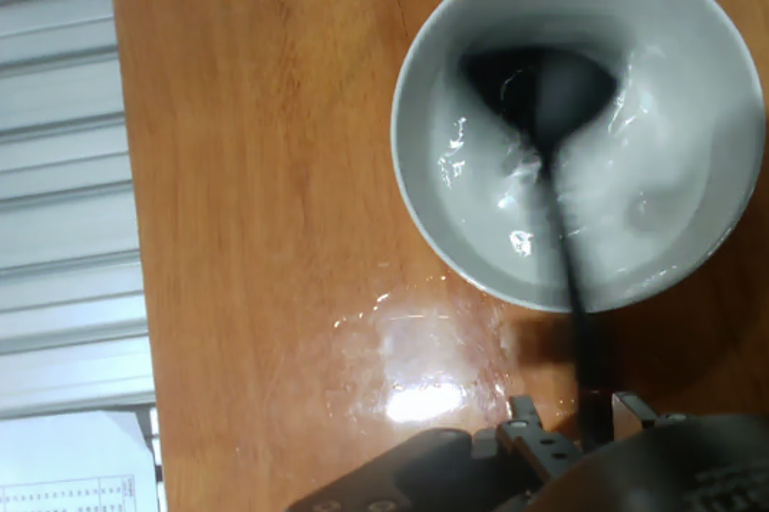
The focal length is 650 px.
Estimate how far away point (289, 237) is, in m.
0.405
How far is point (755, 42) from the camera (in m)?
0.393
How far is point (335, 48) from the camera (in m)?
0.412
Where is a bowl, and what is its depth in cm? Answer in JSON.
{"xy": [659, 165], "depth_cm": 37.2}
